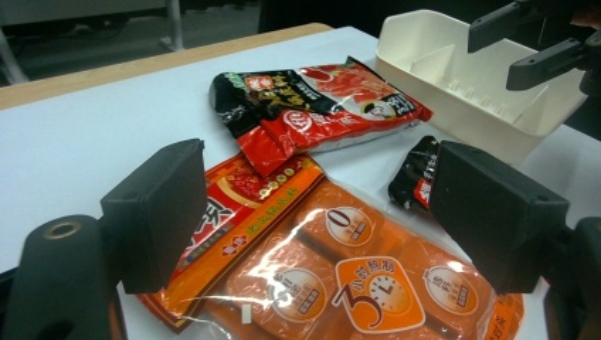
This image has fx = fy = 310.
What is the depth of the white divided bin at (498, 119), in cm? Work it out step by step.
True size: about 23.0 cm
Edges: (379, 44), (561, 124)
Size in pixels = sqrt((561 - 379)^2 + (124 - 44)^2) = 199 px
Depth = focal length * true size / size in pixels = 310 * 23.0 / 199 = 35.8 cm
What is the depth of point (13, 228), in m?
0.205
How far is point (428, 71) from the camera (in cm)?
43.0
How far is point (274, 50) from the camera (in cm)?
48.0
